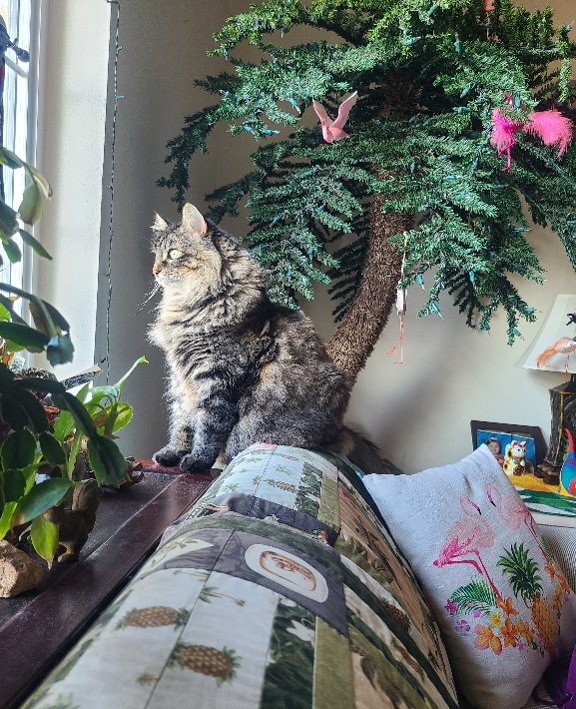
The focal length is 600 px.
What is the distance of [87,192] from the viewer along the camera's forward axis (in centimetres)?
131

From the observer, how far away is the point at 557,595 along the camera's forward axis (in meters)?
1.00

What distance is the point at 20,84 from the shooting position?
1.23 meters

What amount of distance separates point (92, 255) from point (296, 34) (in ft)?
3.45

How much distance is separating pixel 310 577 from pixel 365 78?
3.66 ft

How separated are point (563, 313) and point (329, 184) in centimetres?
94

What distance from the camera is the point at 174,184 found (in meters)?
1.43

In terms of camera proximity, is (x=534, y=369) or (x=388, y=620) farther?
(x=534, y=369)

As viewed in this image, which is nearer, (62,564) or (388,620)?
(388,620)

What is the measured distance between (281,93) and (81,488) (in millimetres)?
863

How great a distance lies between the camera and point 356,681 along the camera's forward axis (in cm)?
43

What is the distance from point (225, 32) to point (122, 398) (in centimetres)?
86

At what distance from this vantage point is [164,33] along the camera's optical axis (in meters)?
1.52

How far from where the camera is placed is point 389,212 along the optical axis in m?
1.32

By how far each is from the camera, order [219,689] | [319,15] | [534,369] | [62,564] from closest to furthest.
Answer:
[219,689], [62,564], [319,15], [534,369]

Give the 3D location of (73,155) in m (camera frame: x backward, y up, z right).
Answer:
(-1.30, 0.43, -0.46)

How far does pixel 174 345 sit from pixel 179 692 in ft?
3.21

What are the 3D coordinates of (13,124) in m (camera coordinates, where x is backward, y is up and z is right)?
(-1.22, 0.47, -0.56)

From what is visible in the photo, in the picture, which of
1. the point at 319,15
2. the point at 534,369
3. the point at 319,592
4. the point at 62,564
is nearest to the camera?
the point at 319,592

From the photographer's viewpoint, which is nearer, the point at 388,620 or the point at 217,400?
the point at 388,620

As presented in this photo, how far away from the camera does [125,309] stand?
58.3 inches

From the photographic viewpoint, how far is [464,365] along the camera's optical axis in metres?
1.97

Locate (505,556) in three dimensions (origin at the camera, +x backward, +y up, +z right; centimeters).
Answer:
(-94, -31, 34)
